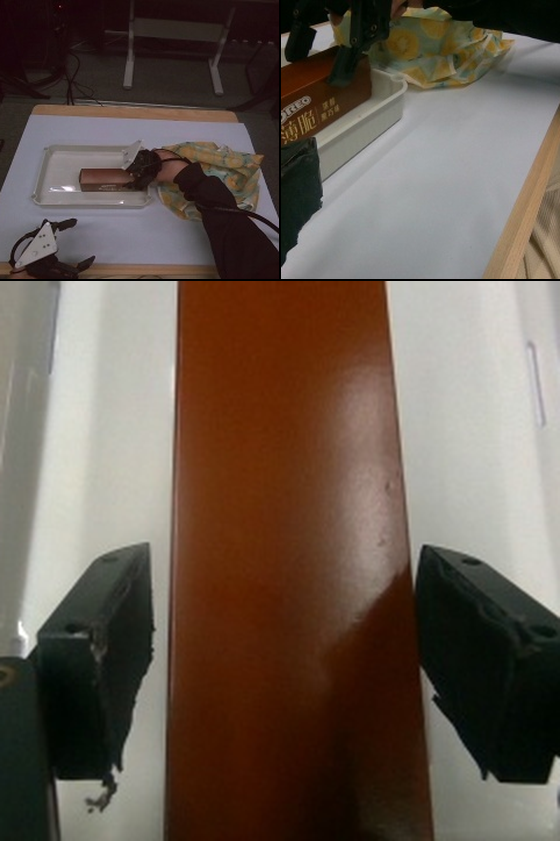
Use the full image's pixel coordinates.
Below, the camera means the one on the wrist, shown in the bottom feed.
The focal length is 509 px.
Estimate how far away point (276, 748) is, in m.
0.080
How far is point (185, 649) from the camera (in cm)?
8.3
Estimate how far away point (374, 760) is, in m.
0.080
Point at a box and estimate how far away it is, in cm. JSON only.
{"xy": [287, 571], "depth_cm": 8.6}
